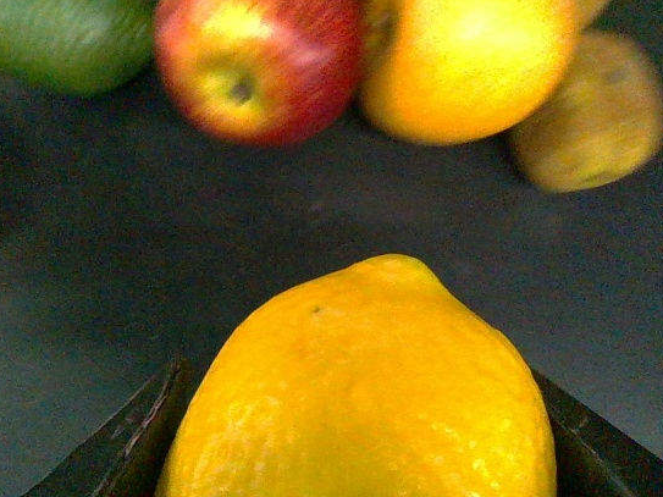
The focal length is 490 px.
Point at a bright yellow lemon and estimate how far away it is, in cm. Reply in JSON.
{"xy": [360, 423], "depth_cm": 6.3}
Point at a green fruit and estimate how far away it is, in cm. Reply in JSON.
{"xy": [48, 25], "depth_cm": 18.6}
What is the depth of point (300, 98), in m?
0.170
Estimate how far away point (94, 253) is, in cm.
20.7
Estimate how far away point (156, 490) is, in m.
0.078
